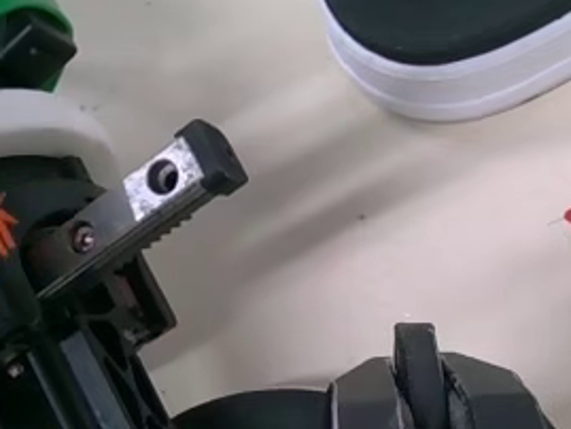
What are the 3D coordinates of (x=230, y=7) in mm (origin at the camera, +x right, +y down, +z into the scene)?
(-18, -68, 291)

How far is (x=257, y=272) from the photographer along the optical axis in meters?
0.232

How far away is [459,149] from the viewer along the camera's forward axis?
0.749 ft

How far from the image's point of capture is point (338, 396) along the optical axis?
83 millimetres

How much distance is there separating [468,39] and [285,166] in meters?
0.069

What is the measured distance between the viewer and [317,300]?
22.0 cm

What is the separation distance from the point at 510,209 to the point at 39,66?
119 millimetres

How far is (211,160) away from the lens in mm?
145

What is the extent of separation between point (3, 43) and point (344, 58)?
88 mm

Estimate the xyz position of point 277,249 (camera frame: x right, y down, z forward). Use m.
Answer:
(-0.002, 0.011, 0.234)

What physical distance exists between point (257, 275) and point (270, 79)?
7.0 cm

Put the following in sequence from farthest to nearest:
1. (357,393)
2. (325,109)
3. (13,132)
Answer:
1. (325,109)
2. (13,132)
3. (357,393)

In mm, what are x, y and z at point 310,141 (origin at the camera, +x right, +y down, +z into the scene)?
(8, -21, 251)

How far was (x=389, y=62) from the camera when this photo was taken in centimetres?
21.5

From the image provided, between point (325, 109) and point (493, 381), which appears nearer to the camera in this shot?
point (493, 381)

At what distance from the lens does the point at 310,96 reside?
0.855ft

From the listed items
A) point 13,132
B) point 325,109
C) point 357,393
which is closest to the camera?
point 357,393

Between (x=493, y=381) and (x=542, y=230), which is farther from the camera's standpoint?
(x=542, y=230)

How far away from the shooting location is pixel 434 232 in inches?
8.59

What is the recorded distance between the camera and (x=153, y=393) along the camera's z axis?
174 millimetres

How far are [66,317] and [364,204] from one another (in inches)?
3.85
